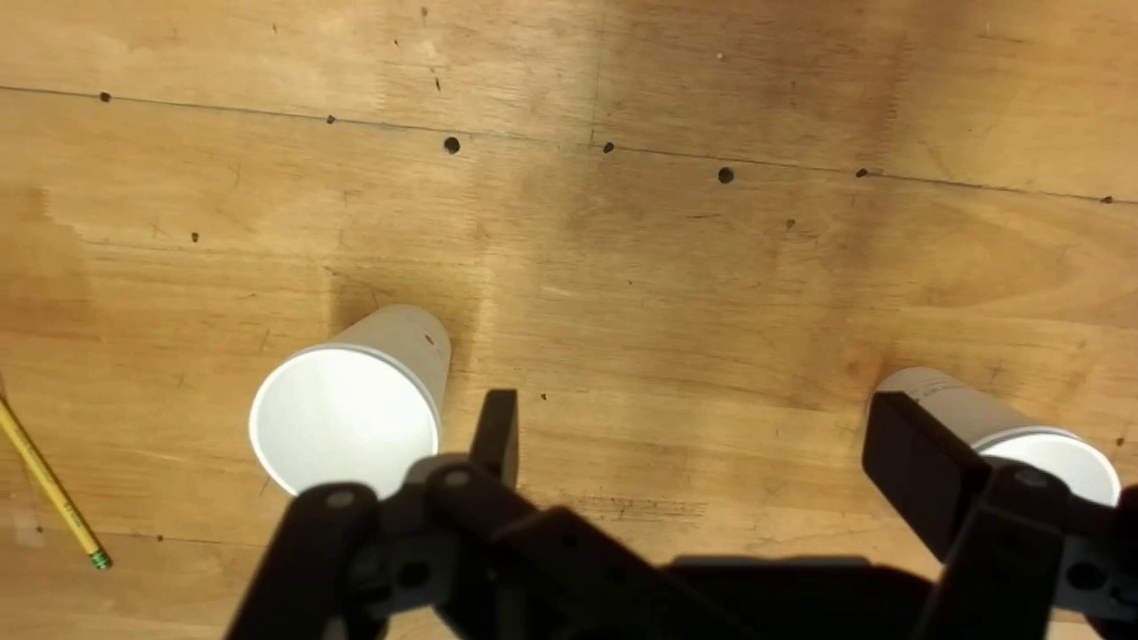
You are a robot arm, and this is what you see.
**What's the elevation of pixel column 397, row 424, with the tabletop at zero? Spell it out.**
Four inches.

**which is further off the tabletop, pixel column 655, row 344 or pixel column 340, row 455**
Pixel column 340, row 455.

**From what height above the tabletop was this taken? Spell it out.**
Fifteen inches.

